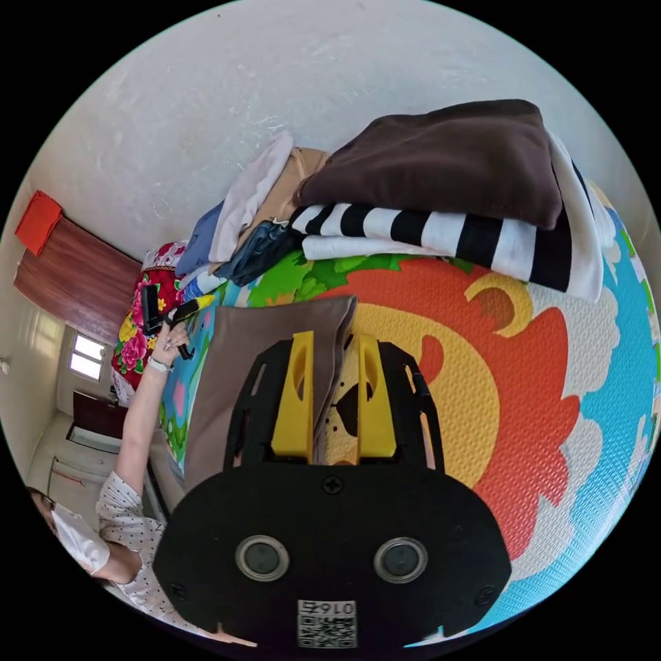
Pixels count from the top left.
Tell which is farther away: the surface at <373, 326> or the surface at <216, 389>.
=> the surface at <216, 389>
what is the distance from camera to the surface at <222, 400> minus the distance to the surface at <299, 306>
Round it. Say it as you would aloud.
=> six centimetres
Pick the farther one: the surface at <326, 212> or the surface at <332, 390>.
=> the surface at <326, 212>
Work out how far the surface at <284, 180> is from the camera's viewpoint. Round it. Say it as you would aloud.
=> thirty-eight centimetres
